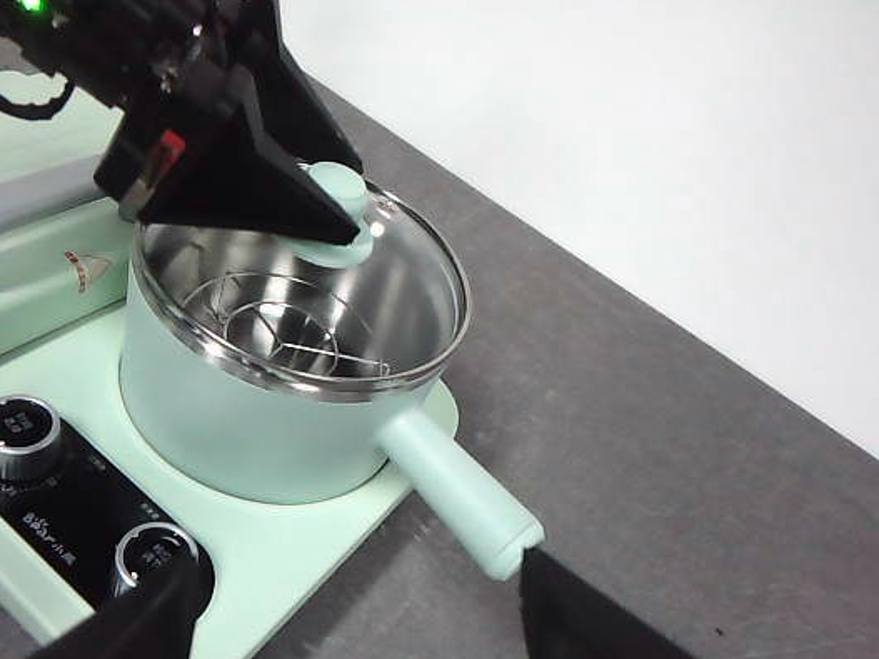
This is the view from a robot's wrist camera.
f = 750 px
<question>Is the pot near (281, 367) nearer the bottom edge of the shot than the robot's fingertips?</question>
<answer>No</answer>
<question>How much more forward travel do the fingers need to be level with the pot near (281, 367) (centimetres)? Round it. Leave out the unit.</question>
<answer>17</answer>
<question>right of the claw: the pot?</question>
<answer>No</answer>
